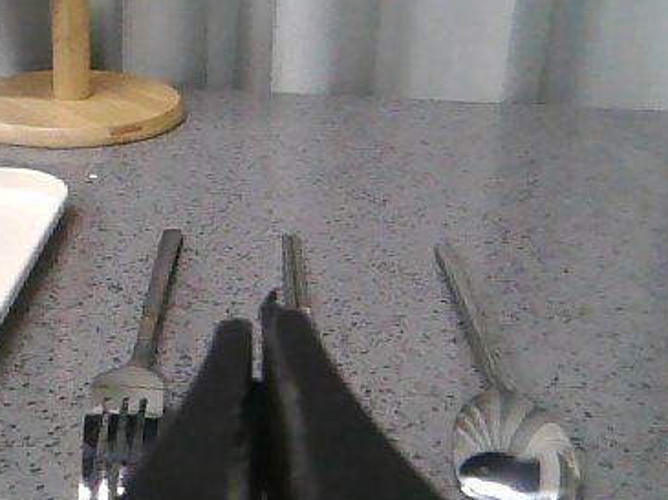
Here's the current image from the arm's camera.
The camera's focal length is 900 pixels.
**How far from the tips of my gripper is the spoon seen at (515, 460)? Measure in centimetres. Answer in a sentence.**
Right now, the spoon seen at (515, 460) is 18.7 cm from the gripper tips.

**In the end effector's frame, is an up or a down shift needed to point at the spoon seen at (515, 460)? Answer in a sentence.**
To aim directly at the spoon seen at (515, 460), the end effector must shift, in its own frame, down.

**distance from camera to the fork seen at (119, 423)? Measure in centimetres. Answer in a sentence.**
In camera coordinates, the fork seen at (119, 423) has a depth of 26.9 cm.

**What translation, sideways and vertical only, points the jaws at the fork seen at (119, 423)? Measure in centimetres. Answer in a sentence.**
Centering the claw on the fork seen at (119, 423) means moving it 4.2 cm to the left and 10.3 cm down.

